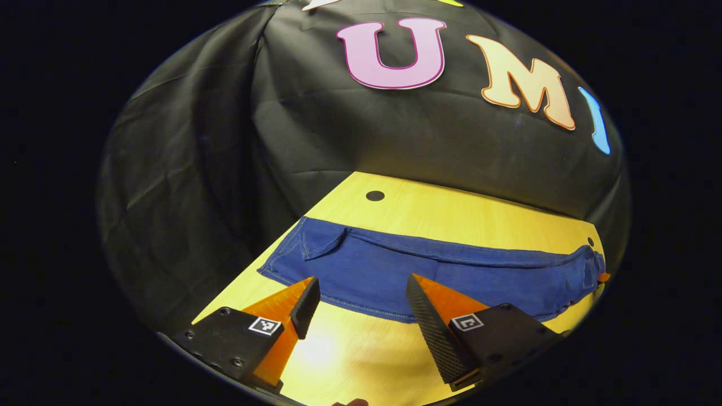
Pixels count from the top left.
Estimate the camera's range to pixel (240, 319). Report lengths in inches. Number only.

2.2

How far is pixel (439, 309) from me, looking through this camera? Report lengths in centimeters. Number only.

8.2

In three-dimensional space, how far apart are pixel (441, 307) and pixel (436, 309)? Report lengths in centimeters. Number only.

0.4

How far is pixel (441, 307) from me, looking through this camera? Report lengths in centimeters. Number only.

8.4

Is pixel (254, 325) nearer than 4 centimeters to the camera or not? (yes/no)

no

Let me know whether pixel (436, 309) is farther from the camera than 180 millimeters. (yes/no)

no

